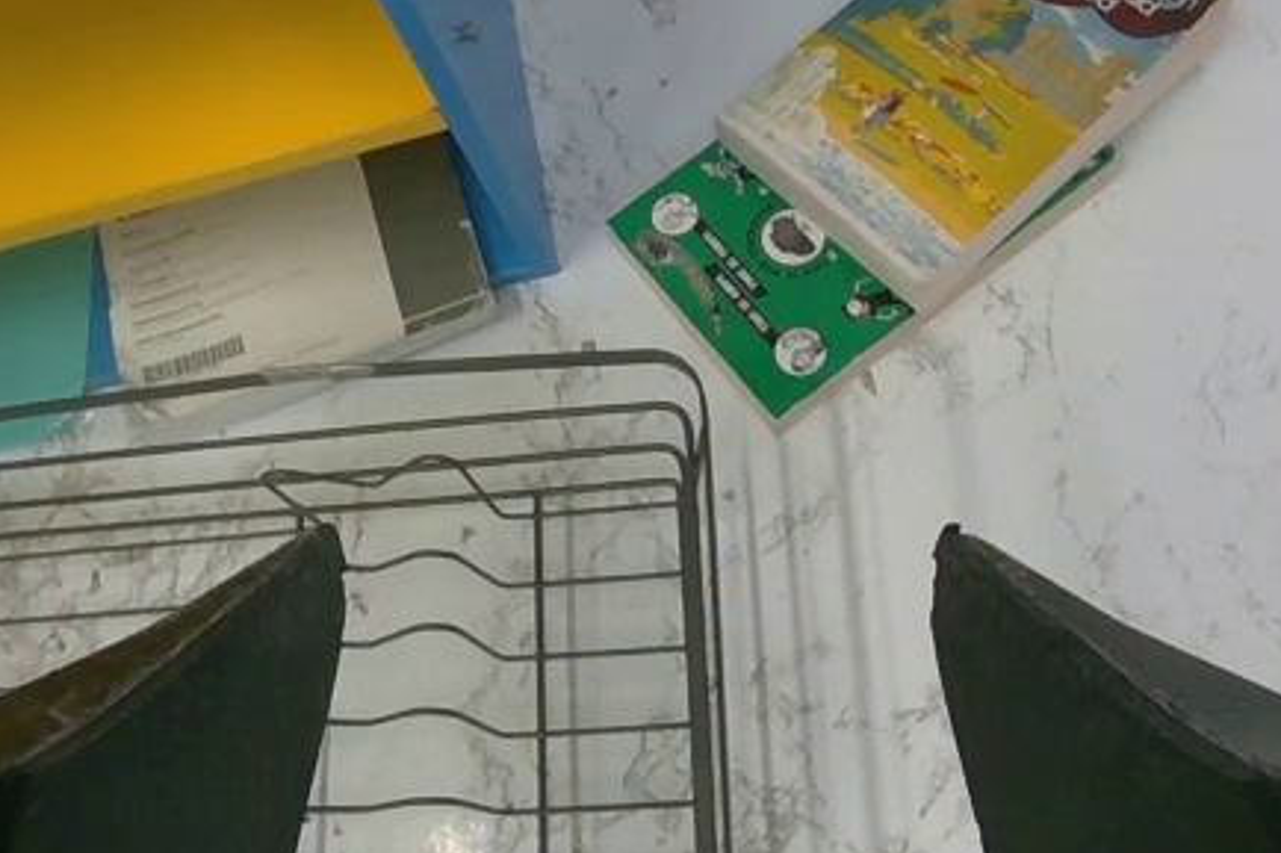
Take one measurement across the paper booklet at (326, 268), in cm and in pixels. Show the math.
True size ≈ 18.2 cm
Opposite edges: (114, 323), (471, 231)
Size in pixels = √((471 − 114)² + (323 − 231)²) = 369 px
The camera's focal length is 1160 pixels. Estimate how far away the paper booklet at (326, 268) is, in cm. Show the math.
Distance = focal length × true size ÷ size in pixels = 1160 × 18.2 ÷ 369 = 57.2 cm
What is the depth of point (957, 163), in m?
0.496
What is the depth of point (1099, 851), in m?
0.094
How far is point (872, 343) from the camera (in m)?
0.501
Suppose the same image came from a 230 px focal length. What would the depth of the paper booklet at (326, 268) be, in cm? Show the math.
Distance = focal length × true size ÷ size in pixels = 230 × 18.2 ÷ 369 = 11.3 cm
